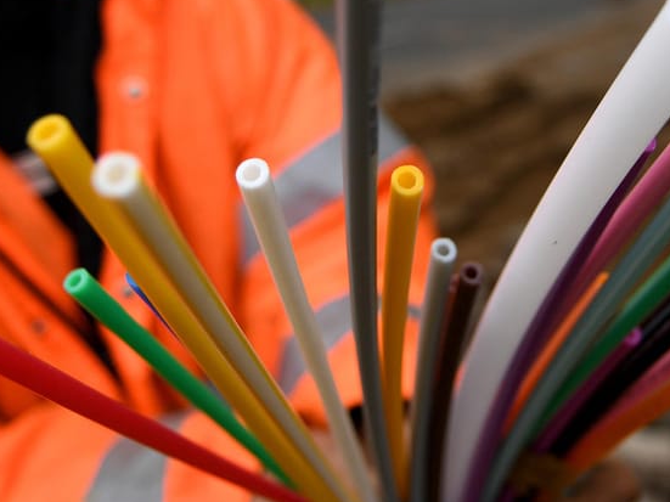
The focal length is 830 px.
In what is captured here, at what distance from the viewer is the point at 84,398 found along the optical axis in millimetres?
518

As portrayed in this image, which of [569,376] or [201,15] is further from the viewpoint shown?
[201,15]

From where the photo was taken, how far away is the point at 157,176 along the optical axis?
44.3 inches

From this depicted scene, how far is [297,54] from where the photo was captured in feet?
3.91

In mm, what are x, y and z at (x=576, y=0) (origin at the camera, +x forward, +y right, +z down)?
(12728, 3806, -3950)

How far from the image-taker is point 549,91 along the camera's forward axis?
657 centimetres

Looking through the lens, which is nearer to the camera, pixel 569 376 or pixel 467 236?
pixel 569 376

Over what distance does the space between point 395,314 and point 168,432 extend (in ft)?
0.59

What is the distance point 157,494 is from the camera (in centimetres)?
84

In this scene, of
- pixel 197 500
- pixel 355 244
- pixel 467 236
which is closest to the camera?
pixel 355 244

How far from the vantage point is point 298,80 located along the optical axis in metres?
1.16

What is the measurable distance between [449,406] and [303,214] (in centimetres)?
38

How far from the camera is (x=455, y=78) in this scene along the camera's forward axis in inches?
304

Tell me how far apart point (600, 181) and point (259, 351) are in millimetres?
713

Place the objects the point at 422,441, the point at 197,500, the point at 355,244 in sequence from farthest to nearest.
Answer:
the point at 197,500, the point at 422,441, the point at 355,244

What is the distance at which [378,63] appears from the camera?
1.20 ft

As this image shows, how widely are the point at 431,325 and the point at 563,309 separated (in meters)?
0.10

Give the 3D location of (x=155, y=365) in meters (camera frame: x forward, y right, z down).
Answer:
(0.55, -0.12, 0.07)

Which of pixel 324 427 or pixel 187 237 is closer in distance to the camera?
pixel 324 427

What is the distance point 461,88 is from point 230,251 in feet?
18.8

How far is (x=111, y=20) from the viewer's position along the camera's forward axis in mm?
1190

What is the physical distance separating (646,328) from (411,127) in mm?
5119

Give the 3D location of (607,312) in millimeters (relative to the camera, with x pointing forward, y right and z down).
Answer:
(589, 190, 42)
